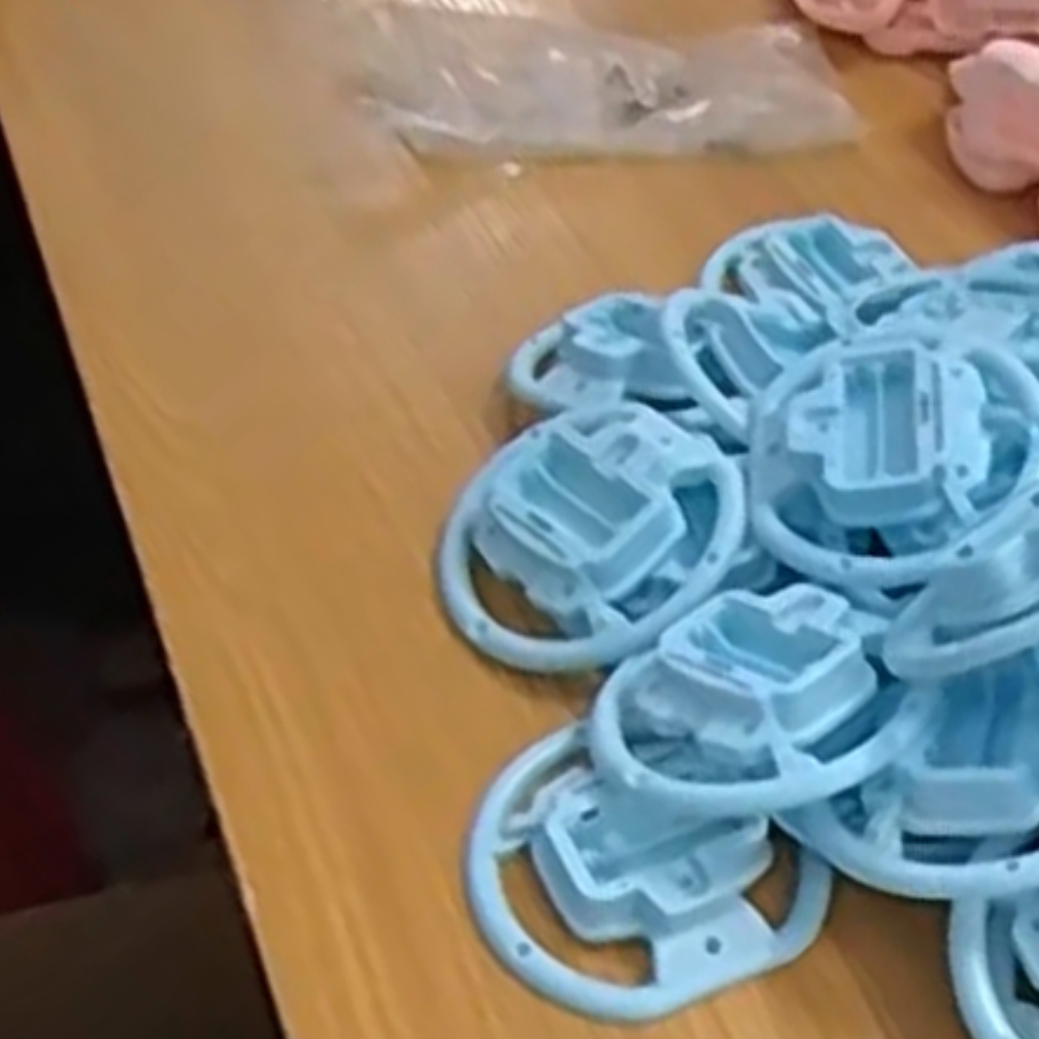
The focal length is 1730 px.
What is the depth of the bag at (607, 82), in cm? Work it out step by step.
Edges: (354, 75), (851, 104)
True span ≈ 23.6 cm
Span in pixels = √((851 - 354)² + (104 - 75)²) = 498 px
Distance = focal length × true span / span in pixels = 1730 × 23.6 / 498 = 82.0 cm
